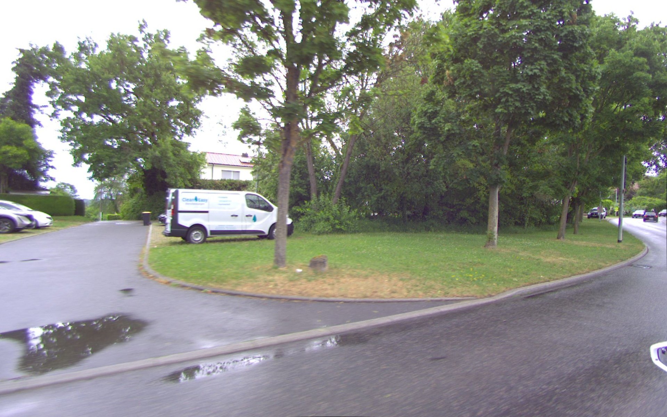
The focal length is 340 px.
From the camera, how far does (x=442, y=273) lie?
24.2 ft

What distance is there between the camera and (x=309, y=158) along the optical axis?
53.3 ft

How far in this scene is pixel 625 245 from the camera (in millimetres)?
14442

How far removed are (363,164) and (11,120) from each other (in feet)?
93.9

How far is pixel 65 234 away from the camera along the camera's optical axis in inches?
592

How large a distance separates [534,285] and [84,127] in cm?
3718

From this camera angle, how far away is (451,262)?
8673 millimetres

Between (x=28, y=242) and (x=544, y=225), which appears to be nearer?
(x=28, y=242)

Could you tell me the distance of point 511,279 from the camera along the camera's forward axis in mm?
7295

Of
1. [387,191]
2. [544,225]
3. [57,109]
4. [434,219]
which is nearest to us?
[387,191]

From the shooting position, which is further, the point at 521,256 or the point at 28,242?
the point at 28,242

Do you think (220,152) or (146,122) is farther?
(220,152)

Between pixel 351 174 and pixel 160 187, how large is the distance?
27650 millimetres

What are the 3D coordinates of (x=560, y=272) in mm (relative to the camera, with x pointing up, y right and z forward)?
(-1429, 5389, 8221)

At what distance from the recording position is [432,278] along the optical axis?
7.09m

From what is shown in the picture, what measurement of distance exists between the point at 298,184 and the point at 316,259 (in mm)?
11042

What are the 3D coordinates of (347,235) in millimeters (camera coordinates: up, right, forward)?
(-920, 433, 13325)

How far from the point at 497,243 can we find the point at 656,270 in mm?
4168

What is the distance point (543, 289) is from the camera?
6789 millimetres

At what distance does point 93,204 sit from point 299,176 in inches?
2438

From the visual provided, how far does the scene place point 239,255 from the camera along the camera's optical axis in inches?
352

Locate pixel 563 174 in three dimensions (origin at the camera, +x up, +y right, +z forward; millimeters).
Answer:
(1736, 11335, 17041)

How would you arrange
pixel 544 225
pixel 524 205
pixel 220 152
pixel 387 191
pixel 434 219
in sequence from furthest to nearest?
1. pixel 220 152
2. pixel 544 225
3. pixel 524 205
4. pixel 434 219
5. pixel 387 191
